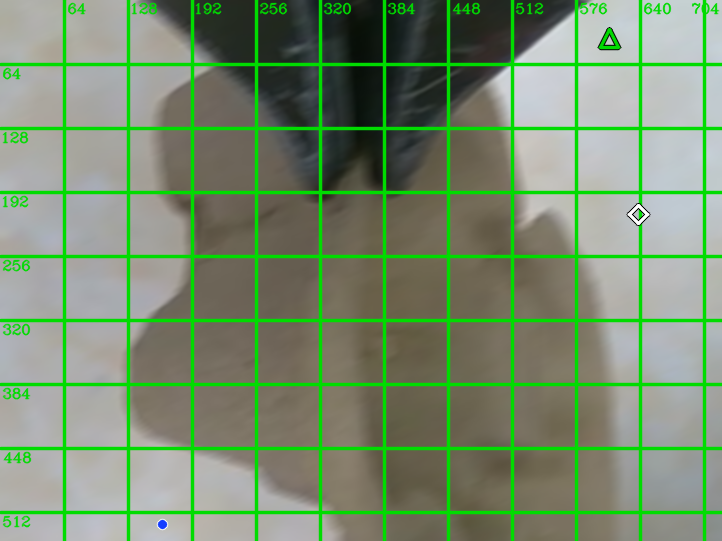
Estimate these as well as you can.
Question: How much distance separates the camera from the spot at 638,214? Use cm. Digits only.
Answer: 41.8

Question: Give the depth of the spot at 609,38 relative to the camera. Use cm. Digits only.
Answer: 40.7

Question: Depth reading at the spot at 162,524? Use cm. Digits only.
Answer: 44.4

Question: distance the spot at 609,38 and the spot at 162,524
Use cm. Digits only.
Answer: 26.4

